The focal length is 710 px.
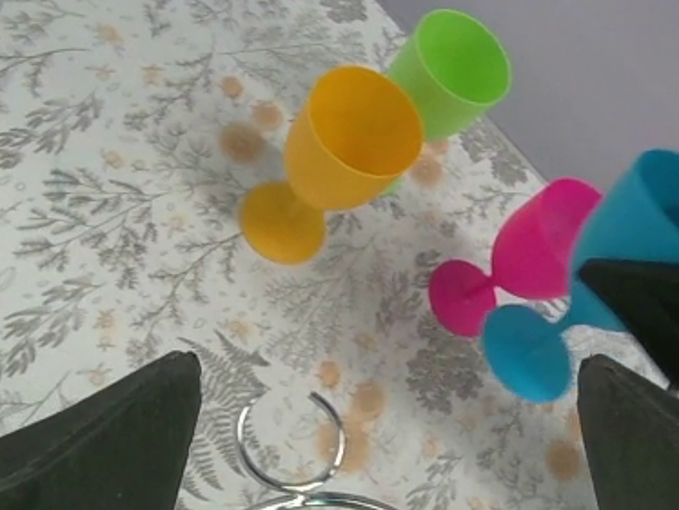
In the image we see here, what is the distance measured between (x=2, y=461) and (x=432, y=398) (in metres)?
0.533

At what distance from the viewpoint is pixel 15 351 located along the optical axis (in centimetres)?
48.5

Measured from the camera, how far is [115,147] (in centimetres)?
56.8

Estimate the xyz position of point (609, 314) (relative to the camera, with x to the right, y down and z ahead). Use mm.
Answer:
(142, 32, 360)

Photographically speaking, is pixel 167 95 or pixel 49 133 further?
pixel 167 95

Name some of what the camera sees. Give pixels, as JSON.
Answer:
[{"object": "blue glass", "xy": [661, 240]}]

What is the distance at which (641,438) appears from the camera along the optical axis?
0.352ft

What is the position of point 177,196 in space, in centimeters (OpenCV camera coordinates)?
(-12.7, -4.6, 57.4)

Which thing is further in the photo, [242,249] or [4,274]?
[242,249]

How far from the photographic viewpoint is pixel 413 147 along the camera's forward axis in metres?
0.481

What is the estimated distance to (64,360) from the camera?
0.495m

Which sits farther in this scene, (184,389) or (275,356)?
(275,356)

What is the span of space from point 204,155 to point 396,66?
6.99 inches

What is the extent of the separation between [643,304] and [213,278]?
333mm

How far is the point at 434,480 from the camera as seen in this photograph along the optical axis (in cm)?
57.3

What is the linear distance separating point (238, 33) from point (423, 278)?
0.280 m

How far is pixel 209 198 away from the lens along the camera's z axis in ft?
1.920

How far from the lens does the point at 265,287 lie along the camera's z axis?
576 mm
